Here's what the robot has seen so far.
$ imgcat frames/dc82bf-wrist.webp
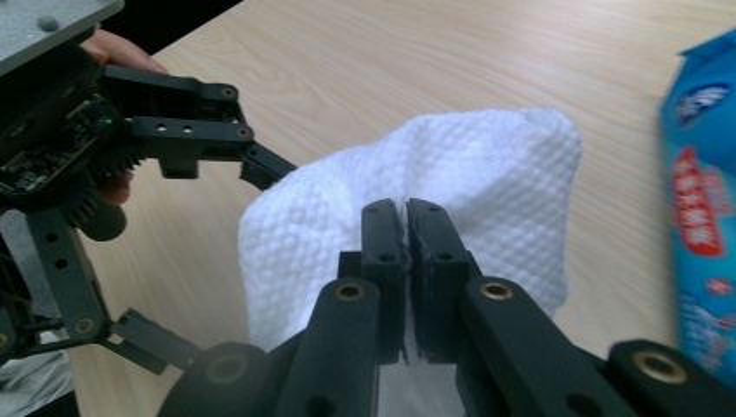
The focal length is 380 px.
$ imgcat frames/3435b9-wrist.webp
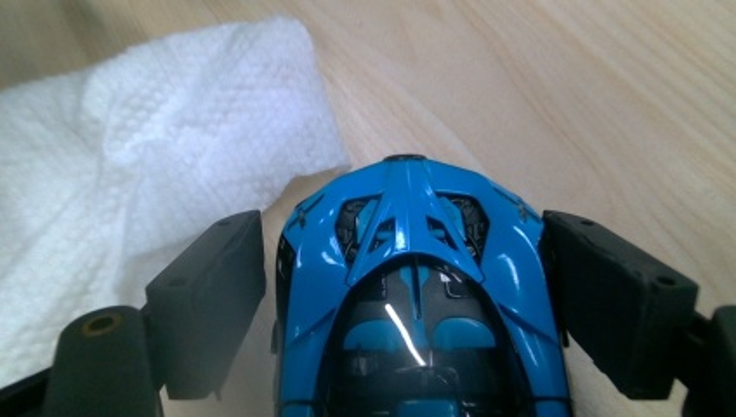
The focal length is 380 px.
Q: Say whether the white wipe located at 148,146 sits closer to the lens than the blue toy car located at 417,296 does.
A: No
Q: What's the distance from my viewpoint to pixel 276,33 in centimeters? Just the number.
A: 12.5
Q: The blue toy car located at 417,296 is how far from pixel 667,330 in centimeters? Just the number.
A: 4.5
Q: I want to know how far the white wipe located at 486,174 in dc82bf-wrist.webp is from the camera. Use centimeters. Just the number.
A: 9.3
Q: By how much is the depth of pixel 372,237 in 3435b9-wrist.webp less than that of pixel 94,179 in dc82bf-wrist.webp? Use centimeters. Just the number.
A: 5.9
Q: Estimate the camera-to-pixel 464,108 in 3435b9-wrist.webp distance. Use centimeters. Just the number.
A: 12.8
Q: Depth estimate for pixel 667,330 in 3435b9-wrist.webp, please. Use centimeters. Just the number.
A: 6.1
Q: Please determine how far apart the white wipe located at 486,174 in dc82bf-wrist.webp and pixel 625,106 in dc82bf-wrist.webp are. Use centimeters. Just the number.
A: 22.8
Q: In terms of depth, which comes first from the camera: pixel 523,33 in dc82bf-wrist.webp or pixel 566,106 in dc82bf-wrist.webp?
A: pixel 566,106 in dc82bf-wrist.webp
